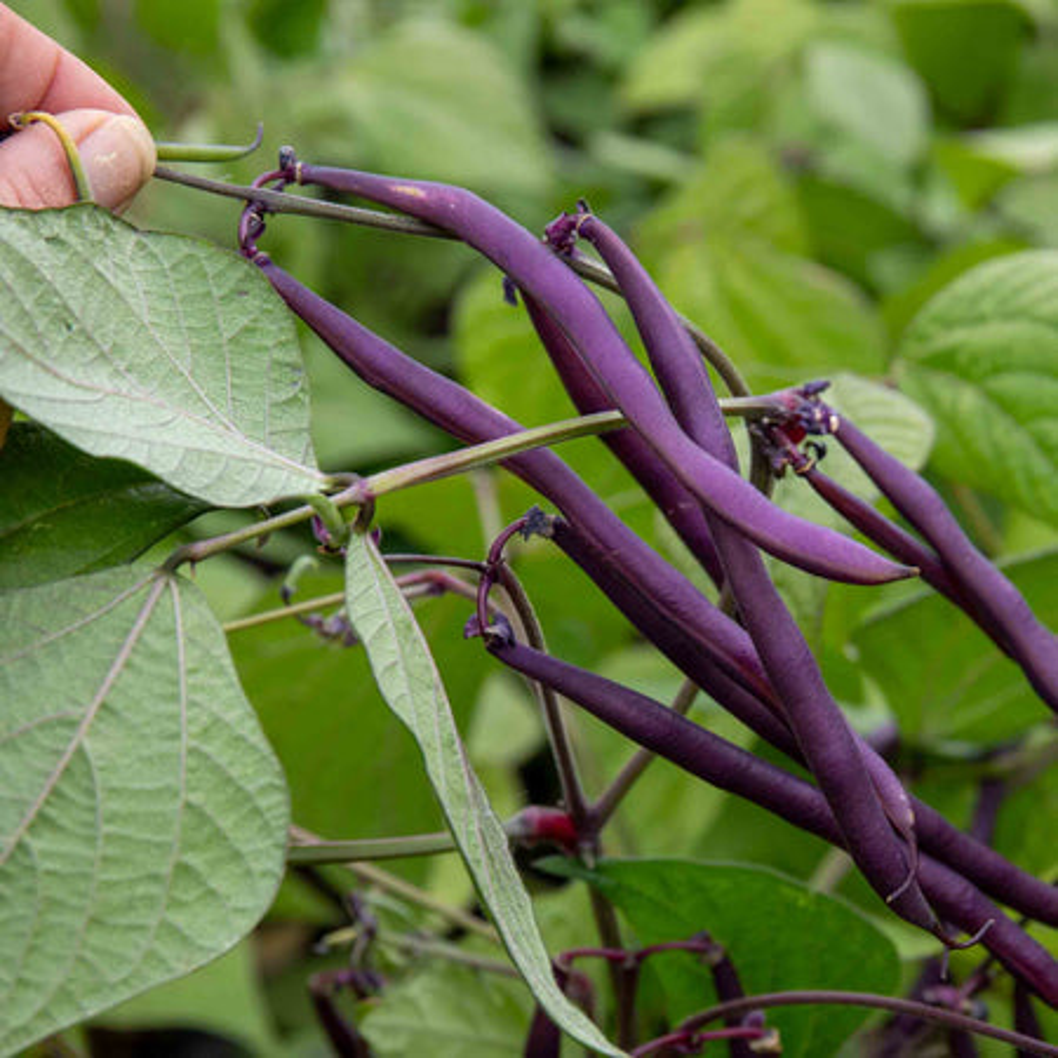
Range to the long purple bean @ <772, 617>? 38.8 cm
What's the spatial distance between the surface at <69, 548> and the long purple bean @ <772, 617>? 13.7 cm
how far away is the surface at <755, 520> from the camera in this shot 37.7 cm
Tell me the distance from the viewpoint to the surface at <1030, 461>. 57.7 cm
If I drew a straight line from the surface at <1030, 461> to the surface at <10, 290>, how long would it be? 30.2 cm
the depth at the surface at <10, 290>? 37.9 cm
Find the depth of the surface at <69, 548>. 41.5 cm
